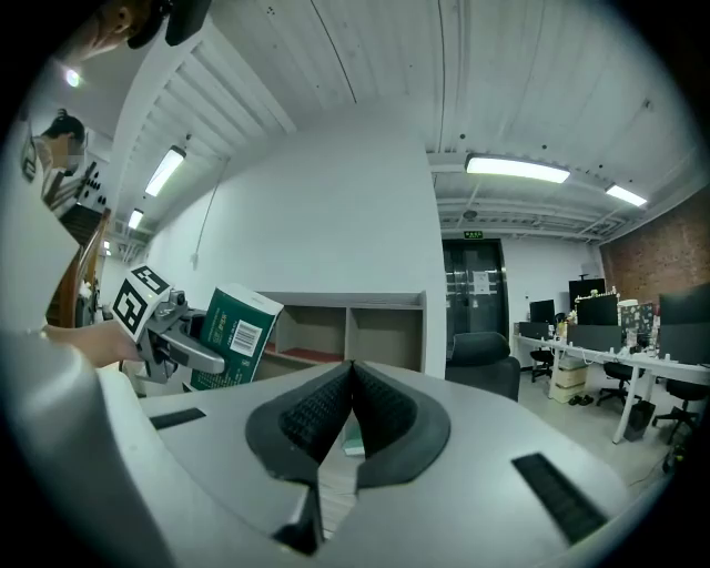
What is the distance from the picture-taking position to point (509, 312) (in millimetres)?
2497

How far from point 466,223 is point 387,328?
3248 mm

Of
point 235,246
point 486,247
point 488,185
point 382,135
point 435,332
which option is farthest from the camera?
point 486,247

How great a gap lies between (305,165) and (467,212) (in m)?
2.114

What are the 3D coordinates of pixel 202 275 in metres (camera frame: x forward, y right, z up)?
(1.152, -1.318, 0.051)

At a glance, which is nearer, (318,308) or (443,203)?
(318,308)

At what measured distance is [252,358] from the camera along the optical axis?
0.622 ft

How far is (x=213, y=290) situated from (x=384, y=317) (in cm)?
127.4

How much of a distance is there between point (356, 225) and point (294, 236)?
36.0cm

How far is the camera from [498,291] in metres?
2.718

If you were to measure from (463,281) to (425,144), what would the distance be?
8.424ft

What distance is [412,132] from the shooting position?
794 mm

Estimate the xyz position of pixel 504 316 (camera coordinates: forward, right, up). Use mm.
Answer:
(2613, 2931, -691)

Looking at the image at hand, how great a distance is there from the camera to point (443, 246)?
3221 mm

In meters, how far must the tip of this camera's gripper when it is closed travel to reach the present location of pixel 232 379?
0.193

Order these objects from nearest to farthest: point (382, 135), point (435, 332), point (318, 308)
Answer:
point (435, 332) < point (318, 308) < point (382, 135)

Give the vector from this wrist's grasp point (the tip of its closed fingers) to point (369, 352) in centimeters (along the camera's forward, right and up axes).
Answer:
(55.3, 6.9, -23.9)

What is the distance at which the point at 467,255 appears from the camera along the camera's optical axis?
303.9cm

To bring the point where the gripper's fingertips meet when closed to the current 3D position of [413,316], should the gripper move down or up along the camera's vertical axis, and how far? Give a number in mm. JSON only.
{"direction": "down", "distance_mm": 87}

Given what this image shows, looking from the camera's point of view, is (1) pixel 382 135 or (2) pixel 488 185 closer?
(1) pixel 382 135

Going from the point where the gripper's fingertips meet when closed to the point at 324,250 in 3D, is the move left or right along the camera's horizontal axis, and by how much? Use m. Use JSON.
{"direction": "left", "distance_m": 0.144}

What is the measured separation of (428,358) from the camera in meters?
0.597

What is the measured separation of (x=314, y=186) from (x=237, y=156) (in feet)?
4.667

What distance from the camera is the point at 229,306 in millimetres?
184

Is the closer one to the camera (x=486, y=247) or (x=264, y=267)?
(x=264, y=267)

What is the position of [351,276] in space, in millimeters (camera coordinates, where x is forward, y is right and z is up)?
(750, -18, 22)

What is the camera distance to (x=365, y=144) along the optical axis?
86.5 cm
